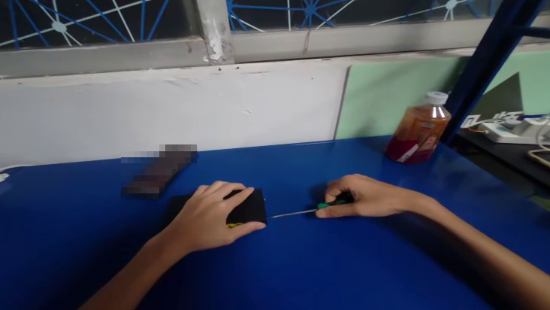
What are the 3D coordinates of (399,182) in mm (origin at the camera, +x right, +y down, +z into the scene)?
(267, 70, 562)

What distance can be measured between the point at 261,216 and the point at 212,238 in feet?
0.293

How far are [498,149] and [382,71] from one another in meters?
0.352

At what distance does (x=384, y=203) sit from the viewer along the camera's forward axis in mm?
325

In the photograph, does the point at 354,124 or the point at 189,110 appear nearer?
the point at 189,110

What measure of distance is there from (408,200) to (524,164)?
38.5 cm

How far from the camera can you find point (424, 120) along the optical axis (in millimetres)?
405

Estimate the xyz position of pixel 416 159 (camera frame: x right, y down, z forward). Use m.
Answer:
(0.270, 0.006, 0.490)

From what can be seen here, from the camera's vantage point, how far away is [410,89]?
0.489m

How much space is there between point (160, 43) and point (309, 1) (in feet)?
1.037

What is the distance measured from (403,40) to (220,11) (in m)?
0.404

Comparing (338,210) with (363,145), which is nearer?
(338,210)

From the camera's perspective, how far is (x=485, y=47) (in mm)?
399

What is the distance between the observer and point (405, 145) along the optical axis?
0.460 m

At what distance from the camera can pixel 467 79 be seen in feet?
1.499

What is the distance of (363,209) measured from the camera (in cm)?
32.9

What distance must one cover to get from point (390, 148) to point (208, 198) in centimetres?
37.1

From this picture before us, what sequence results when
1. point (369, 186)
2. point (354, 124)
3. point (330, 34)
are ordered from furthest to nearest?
1. point (354, 124)
2. point (330, 34)
3. point (369, 186)

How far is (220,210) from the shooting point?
1.073ft

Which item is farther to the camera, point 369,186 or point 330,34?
point 330,34

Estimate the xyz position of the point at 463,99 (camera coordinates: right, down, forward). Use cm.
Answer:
(38.4, -15.3, 49.5)

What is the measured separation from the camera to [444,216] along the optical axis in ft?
1.013

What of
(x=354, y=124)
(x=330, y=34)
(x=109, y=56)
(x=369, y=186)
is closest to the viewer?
(x=369, y=186)
